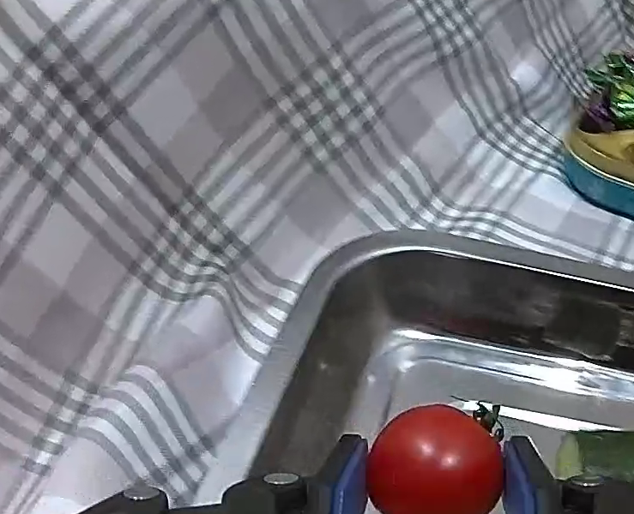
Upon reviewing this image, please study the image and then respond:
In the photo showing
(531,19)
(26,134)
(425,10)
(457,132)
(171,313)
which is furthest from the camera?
(531,19)

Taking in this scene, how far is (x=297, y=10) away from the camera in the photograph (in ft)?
0.918

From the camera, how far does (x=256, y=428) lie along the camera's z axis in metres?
0.192

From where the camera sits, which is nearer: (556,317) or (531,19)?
(556,317)

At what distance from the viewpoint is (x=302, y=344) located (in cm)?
21.9

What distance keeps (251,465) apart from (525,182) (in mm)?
246

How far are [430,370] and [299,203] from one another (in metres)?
0.109

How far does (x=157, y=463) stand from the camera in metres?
0.179

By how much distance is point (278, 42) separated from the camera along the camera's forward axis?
28.0 centimetres

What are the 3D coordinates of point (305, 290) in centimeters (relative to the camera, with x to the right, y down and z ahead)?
(-0.4, 1.3, 23.9)

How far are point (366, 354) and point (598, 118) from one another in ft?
0.716

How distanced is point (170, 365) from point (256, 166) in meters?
0.112

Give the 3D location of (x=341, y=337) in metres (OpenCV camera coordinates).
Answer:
(0.009, 0.030, 0.240)

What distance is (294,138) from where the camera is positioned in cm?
30.3

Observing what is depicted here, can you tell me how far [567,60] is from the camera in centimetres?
42.0

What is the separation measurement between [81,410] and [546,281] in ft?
0.659

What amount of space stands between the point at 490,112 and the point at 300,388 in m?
0.231

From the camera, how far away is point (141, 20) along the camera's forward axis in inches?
9.41

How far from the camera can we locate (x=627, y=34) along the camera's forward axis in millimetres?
456

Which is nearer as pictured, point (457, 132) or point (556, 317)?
point (556, 317)

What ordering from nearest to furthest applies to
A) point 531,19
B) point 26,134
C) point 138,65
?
point 26,134 → point 138,65 → point 531,19

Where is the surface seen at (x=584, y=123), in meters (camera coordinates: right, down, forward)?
(0.157, -0.083, 0.354)

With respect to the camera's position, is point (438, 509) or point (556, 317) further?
point (556, 317)
